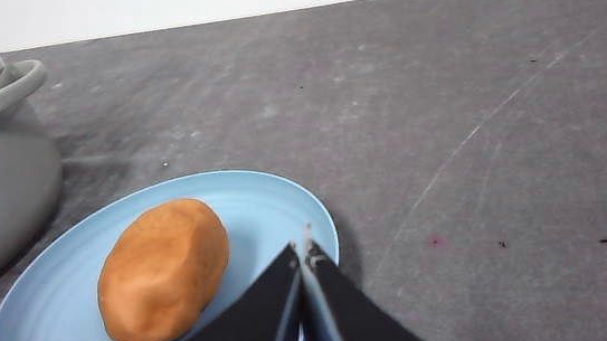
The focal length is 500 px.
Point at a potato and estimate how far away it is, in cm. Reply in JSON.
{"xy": [161, 275], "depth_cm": 24.6}
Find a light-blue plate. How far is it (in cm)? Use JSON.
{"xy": [46, 315], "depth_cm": 30.1}
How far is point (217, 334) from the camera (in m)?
0.08
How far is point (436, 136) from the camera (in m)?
0.40
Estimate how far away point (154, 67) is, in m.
0.68
